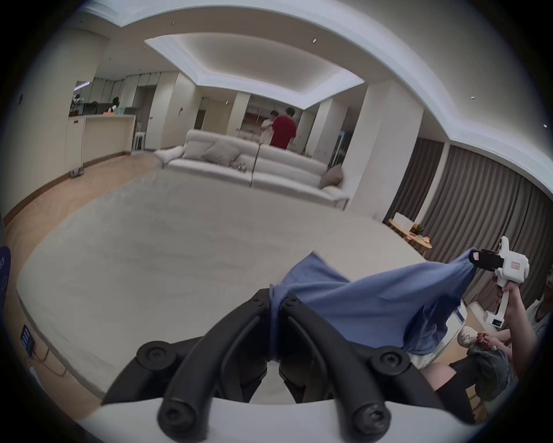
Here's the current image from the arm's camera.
I need to know: is pixel (229, 230) nearer the camera than pixel (168, 182) is? Reply YES or NO. YES
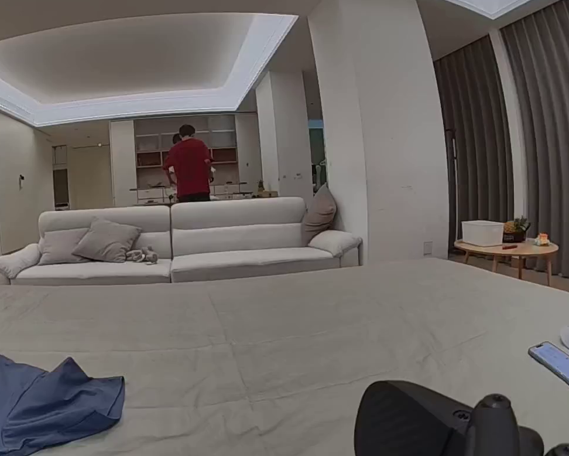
I need to know: is pixel (380, 92) nearer the camera than pixel (372, 361) is? Reply YES or NO. NO
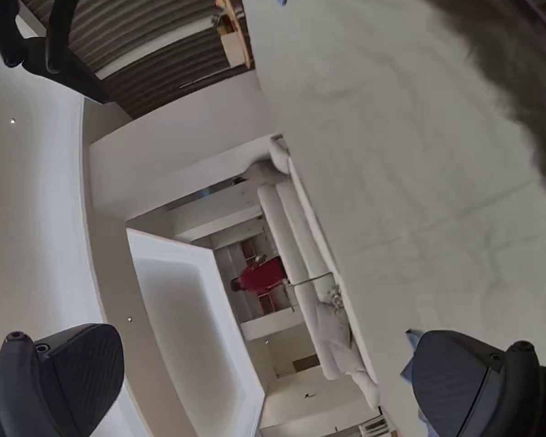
I need to know: is pixel (186, 328) nearer the camera than pixel (82, 221) is? Reply YES or NO. NO
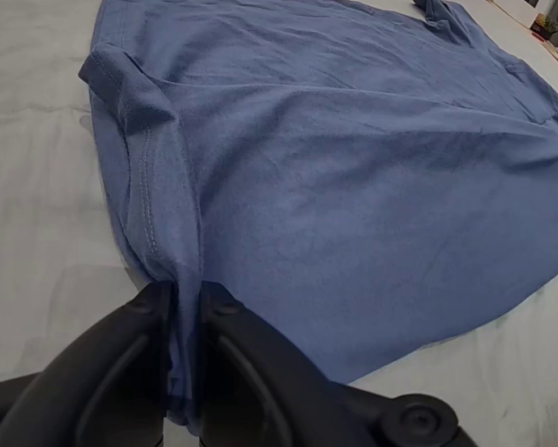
I need to know: is pixel (55, 11) nearer the camera than pixel (192, 170) is? Reply YES or NO. NO
